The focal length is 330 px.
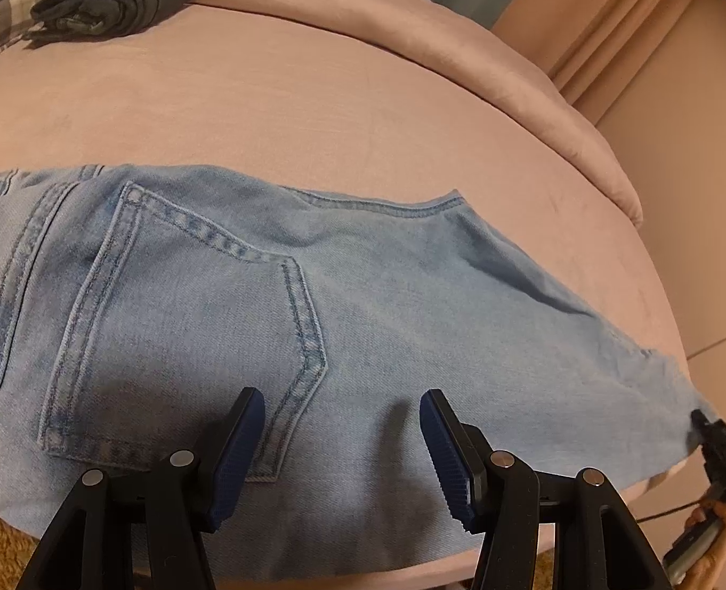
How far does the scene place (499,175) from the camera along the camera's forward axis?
34.7 centimetres

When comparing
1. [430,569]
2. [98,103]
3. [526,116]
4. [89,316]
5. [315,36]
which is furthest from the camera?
[526,116]

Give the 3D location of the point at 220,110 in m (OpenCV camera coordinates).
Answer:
(-0.110, -0.147, 0.213)

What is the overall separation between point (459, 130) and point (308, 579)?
44.5 centimetres

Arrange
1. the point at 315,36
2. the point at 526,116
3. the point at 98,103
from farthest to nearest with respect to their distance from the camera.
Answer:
the point at 526,116 > the point at 315,36 > the point at 98,103

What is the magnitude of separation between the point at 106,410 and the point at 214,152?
0.558 ft

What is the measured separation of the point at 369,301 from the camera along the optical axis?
0.163 metres

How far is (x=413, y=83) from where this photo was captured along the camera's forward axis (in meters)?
0.399

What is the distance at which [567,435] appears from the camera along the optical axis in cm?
18.9

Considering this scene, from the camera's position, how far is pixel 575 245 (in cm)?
35.3

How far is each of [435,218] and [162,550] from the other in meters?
0.209

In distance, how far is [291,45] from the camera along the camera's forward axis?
33.4cm

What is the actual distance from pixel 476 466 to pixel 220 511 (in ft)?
0.210

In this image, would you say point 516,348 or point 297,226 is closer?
point 297,226

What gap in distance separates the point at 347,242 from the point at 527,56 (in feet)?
4.754

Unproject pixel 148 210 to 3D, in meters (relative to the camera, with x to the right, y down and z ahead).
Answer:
(-0.093, -0.038, 0.120)

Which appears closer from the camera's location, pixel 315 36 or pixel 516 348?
pixel 516 348

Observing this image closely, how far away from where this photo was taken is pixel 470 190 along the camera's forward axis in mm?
294

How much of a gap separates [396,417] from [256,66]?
0.345 m

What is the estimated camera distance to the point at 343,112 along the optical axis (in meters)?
0.277

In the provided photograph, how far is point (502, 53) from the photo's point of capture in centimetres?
69.1

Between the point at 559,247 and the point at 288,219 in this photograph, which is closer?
the point at 288,219

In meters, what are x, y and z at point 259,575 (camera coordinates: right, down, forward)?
(-0.037, 0.103, 0.084)
